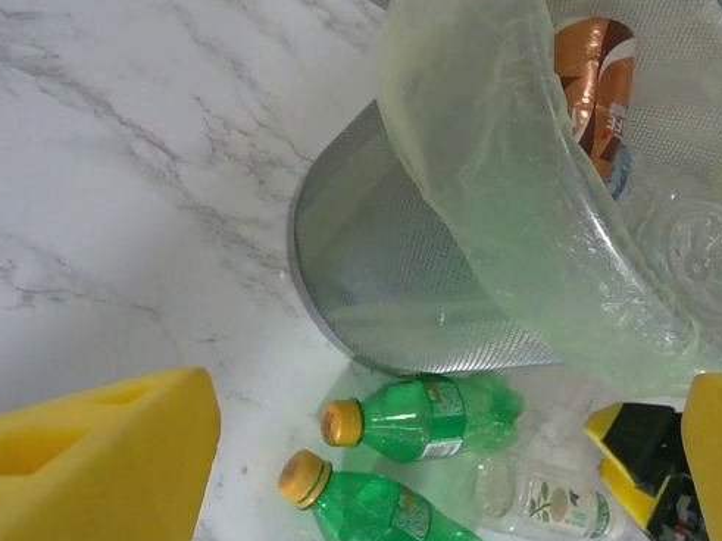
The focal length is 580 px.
hey, in this photo is the yellow cap at pixel (305,477) on the left or right side of the barcode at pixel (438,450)? Answer: left
With the gripper camera view in mind, would the yellow cap at pixel (305,477) be narrower than 4 centimetres? (yes/no) Answer: yes
